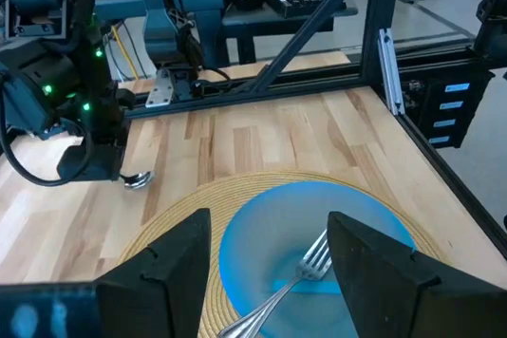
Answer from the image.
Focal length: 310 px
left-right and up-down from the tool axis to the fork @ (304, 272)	0.05 meters to the right / 0.16 meters down.
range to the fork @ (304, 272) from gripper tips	0.24 meters.
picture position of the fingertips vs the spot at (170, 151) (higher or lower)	Lower.
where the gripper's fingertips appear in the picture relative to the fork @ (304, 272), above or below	Above.
